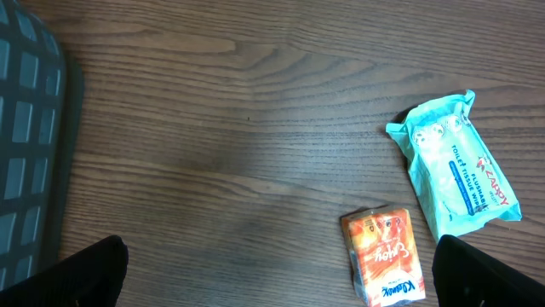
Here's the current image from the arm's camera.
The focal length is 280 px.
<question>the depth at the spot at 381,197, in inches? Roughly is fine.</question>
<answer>10 in</answer>
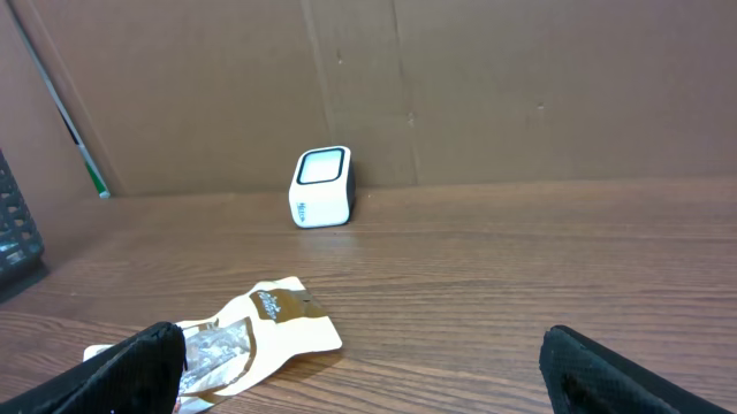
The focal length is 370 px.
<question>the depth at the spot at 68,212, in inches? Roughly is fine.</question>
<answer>35 in</answer>
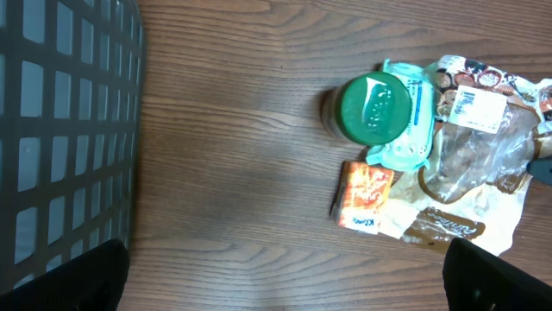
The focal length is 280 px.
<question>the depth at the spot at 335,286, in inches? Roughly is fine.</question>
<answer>14 in</answer>
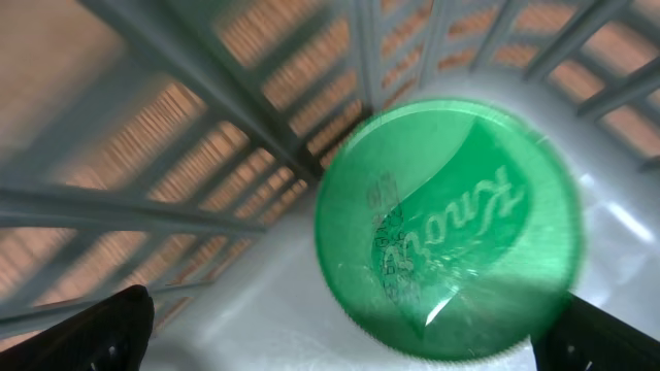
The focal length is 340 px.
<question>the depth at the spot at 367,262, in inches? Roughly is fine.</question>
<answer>3 in</answer>
